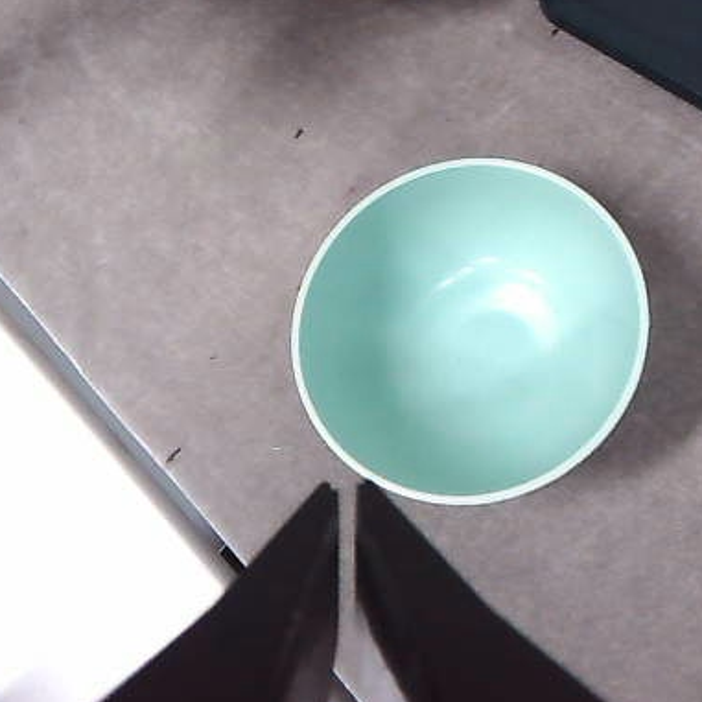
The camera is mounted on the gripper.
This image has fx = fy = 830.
Width-wise, the teal bowl seen at column 468, row 330 comes in at 12.1 centimetres.
The teal bowl seen at column 468, row 330 appears at a camera distance of 33.1 centimetres.
